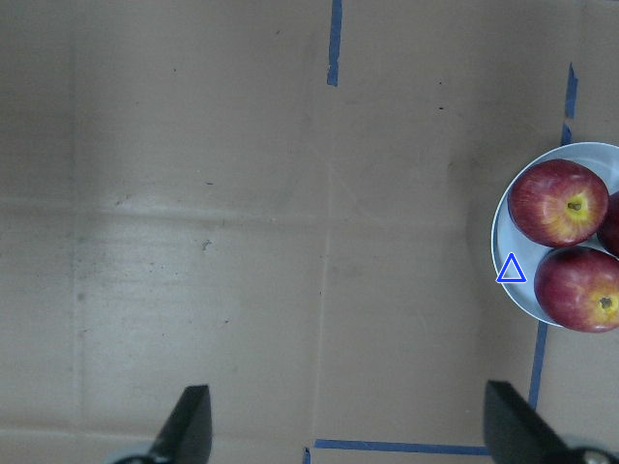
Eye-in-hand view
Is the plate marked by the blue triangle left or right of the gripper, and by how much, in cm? right: 19.0
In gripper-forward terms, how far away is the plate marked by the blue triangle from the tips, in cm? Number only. 29.6
